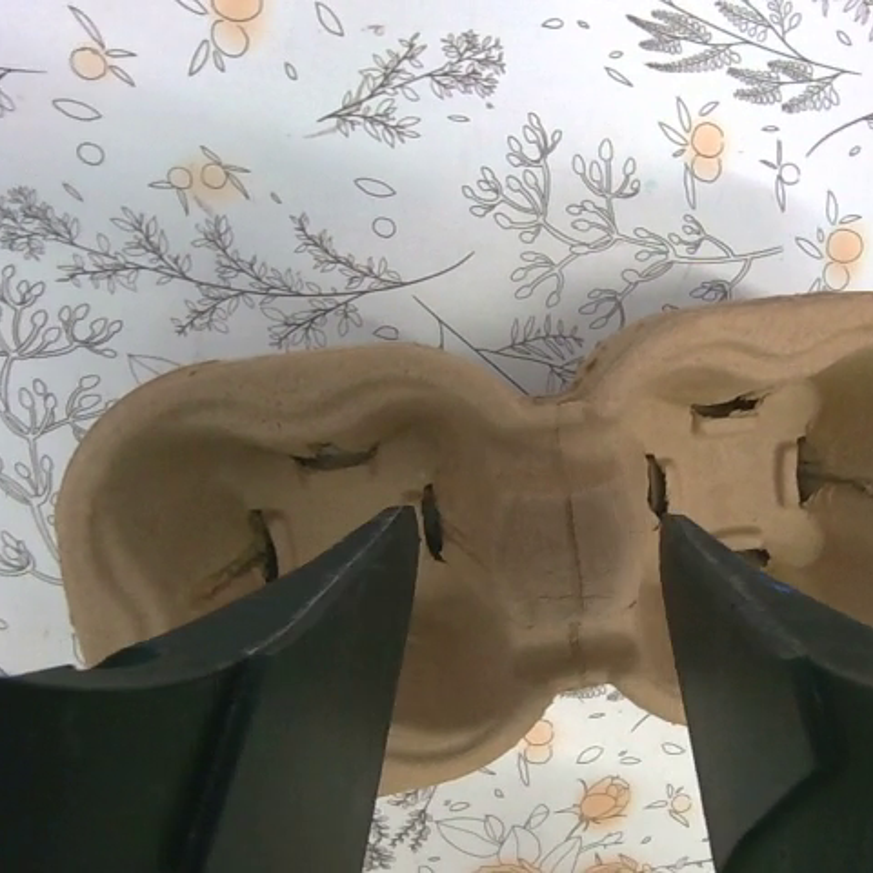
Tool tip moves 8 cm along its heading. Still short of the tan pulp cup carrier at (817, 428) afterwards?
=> nope
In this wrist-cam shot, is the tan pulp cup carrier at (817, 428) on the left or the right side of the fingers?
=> right
